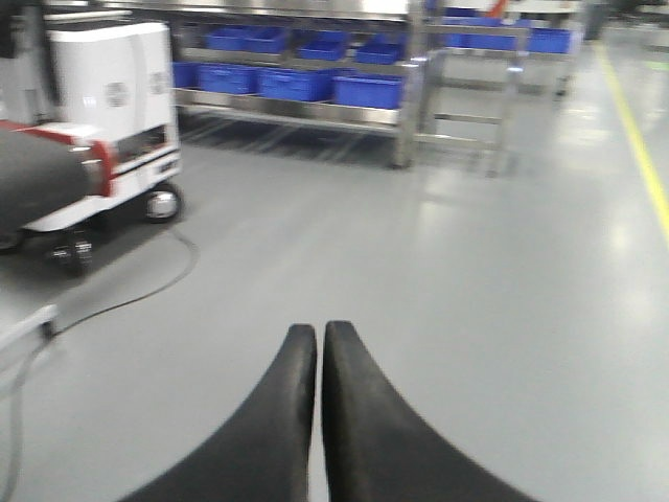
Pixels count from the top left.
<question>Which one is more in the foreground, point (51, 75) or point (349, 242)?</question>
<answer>Point (51, 75) is in front.</answer>
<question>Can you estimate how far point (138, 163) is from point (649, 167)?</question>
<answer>2.85 metres</answer>
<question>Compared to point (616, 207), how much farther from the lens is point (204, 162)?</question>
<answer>Approximately 0.54 metres.</answer>
